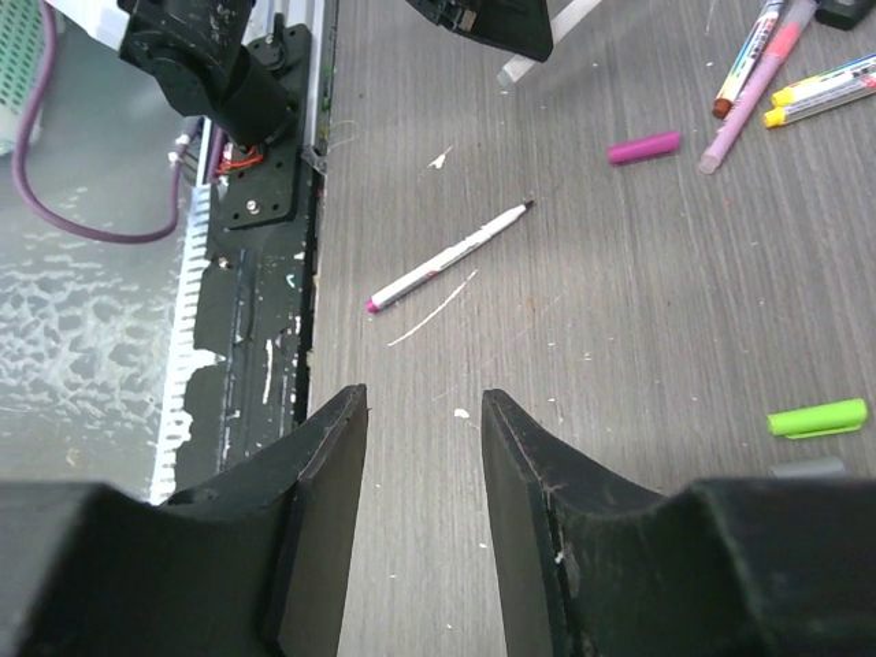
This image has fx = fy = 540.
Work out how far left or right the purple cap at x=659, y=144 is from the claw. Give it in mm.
Right by 143 mm
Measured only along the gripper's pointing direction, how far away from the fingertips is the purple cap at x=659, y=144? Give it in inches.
Roughly 8.6 in
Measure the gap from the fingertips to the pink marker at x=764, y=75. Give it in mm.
Roughly 315 mm
